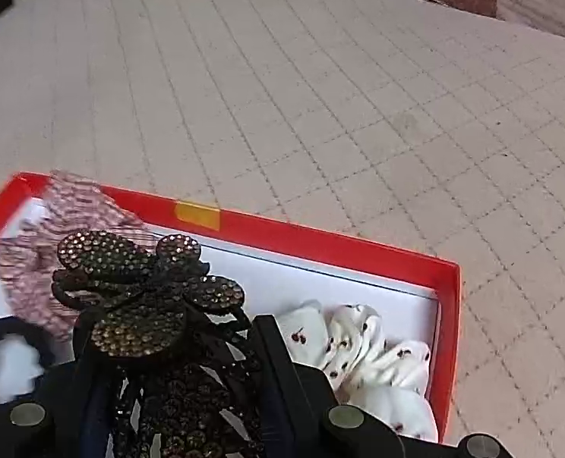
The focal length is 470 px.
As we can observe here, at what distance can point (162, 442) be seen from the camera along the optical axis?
90 millimetres

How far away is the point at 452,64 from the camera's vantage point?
370 millimetres

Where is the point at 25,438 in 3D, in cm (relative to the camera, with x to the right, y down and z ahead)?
(-4.0, 3.6, 6.3)

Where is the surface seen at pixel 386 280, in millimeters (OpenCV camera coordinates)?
(52, 26, 228)

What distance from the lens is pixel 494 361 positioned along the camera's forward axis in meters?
0.208

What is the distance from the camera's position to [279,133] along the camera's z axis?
0.316 metres

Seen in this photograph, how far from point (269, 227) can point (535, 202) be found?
0.175 metres

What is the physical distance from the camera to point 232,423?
0.096 meters

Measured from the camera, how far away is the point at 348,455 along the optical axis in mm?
70

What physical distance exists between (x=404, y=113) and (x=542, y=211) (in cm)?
12.3

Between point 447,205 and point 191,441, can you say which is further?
point 447,205

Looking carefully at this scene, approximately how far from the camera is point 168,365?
93 mm

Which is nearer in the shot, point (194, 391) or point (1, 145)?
point (194, 391)

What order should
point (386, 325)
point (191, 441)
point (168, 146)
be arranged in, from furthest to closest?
1. point (168, 146)
2. point (386, 325)
3. point (191, 441)

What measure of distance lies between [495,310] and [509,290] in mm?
16

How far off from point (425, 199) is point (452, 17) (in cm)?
27.6

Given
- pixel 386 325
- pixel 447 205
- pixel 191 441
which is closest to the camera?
pixel 191 441

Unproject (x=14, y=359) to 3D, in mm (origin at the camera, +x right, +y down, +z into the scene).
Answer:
(-120, 62, 183)

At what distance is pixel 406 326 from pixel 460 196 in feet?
0.329

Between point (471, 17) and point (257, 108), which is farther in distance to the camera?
point (471, 17)

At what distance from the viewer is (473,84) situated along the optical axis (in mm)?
351

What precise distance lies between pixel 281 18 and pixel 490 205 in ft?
0.883

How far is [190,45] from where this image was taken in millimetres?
400
